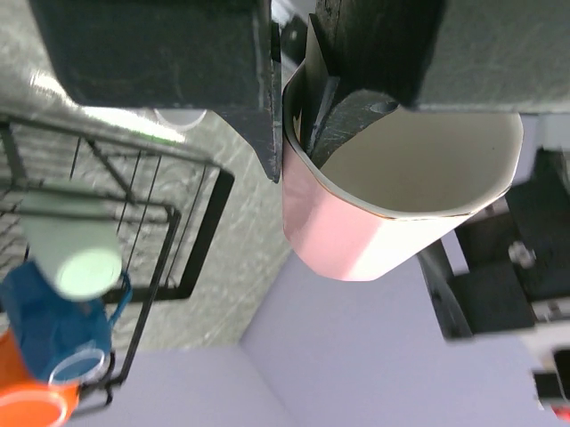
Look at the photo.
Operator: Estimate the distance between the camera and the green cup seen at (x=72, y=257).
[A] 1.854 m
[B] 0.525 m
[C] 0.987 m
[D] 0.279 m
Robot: D
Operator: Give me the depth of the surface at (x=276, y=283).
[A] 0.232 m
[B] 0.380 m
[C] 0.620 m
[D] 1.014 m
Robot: D
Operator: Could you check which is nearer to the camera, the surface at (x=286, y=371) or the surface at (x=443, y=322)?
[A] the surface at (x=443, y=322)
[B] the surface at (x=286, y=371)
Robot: A
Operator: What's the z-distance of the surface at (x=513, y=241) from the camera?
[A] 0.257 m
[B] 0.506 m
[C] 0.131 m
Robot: A
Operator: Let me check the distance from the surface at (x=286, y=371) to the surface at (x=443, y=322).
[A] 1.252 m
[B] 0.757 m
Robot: B
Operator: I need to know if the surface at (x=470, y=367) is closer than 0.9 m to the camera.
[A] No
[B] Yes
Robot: B
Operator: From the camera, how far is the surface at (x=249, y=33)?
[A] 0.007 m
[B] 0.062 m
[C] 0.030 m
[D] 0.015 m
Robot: C
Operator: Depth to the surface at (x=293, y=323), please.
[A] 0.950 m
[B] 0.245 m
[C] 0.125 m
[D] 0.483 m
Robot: A
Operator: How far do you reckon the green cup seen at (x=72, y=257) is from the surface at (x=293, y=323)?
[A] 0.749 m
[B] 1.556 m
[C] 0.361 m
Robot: A
